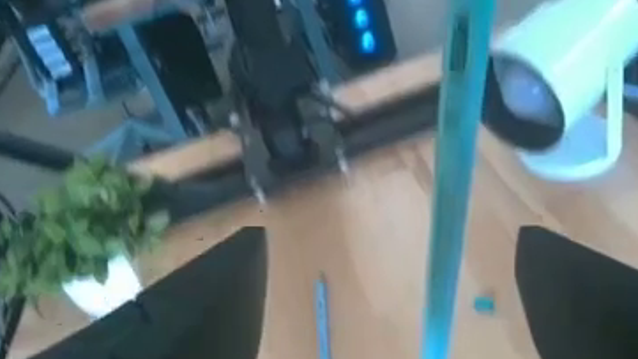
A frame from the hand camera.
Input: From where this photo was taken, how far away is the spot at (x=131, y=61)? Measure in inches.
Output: 85in
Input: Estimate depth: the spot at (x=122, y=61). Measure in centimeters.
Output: 215cm
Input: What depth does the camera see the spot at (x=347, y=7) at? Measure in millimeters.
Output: 2703mm
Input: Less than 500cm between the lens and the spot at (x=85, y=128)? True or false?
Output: true
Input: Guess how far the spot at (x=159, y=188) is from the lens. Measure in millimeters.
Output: 694mm
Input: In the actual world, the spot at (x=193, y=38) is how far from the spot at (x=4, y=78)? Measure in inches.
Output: 90in
